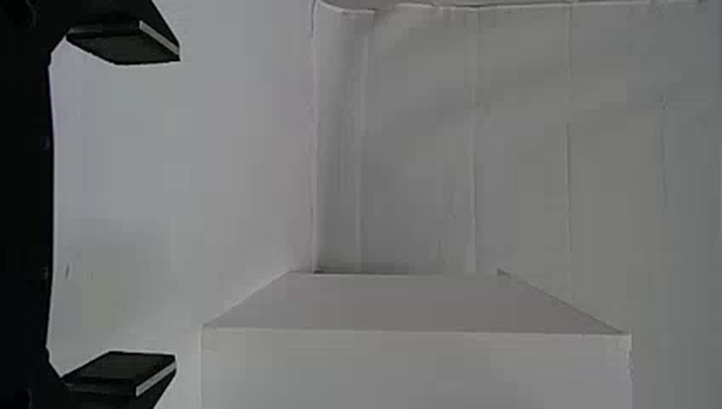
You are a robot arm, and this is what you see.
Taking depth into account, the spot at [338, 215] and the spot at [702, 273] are 899 mm apart.
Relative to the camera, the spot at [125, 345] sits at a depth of 256 mm.
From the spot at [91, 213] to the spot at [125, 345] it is 97 mm.
